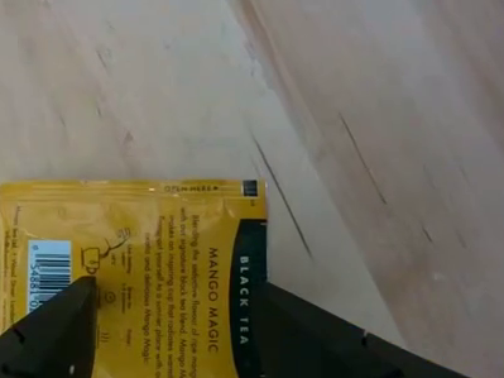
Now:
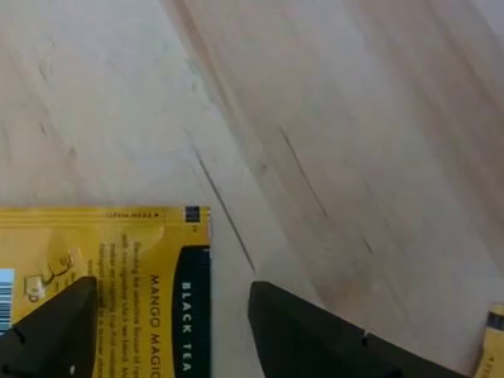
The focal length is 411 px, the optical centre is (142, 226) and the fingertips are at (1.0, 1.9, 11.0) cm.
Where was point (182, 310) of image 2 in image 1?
[240, 283]
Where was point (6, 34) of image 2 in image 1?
[64, 19]
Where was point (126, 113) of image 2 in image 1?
[184, 96]
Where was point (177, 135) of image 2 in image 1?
[234, 120]
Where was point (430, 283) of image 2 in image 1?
[491, 276]
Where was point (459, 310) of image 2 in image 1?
out of view
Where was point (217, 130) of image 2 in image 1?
[275, 116]
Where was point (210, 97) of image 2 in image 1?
[268, 83]
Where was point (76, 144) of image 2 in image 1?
[133, 127]
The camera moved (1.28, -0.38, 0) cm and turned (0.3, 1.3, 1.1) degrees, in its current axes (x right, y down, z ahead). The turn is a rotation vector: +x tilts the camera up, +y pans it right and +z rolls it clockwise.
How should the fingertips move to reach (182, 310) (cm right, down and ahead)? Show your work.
Match in image 1: (240, 283)
Lens distortion: small
With the camera's turn undone = (240, 283) rotated by (-0.3, -1.3, -1.1) degrees = (231, 283)
Disparity in x = 231 - 182 = 49 px
Pixels from centre = 231 - 142 = 89 px
Depth = (focal length · move right - pixels from centre · move ahead) / disparity = (411 · 1.28 - 89 · 0) / 49 = (526.08 - 0) / 49 = 526.08 / 49 = 10.7 cm
Right of the camera = (x - centre x) · depth / focal length = (182 - 142) · 10.7 / 411 = 1.0 cm
Down from the camera = (y - centre y) · depth / focal length = (310 - 226) · 10.7 / 411 = 2.2 cm
Offset = (right, down, depth) - fingertips = (1.0, 2.2, 10.7) - (1.0, 1.9, 11.0) = (0.0, 0.3, -0.3) cm
Would the fingertips close on that exact spot? yes
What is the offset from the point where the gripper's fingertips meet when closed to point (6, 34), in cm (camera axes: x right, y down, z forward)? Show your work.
Match in image 1: (64, 19)
Lens distortion: small
With the camera's turn undone = (64, 19) rotated by (-0.3, -1.3, -1.1) degrees = (51, 22)
Disparity in x = 51 - 6 = 45 px
Pixels from centre = 51 - 142 = -91 px
Depth = (focal length · move right - pixels from centre · move ahead) / disparity = (411 · 1.28 - (-91) · 0) / 45 = (526.08 - 0) / 45 = 526.08 / 45 = 11.7 cm
Right of the camera = (x - centre x) · depth / focal length = (6 - 142) · 11.7 / 411 = -3.9 cm
Down from the camera = (y - centre y) · depth / focal length = (34 - 226) · 11.7 / 411 = -5.5 cm
Offset = (right, down, depth) - fingertips = (-3.9, -5.5, 11.7) - (1.0, 1.9, 11.0) = (-4.9, -7.4, 0.7) cm
Would the fingertips close on that exact spot? no
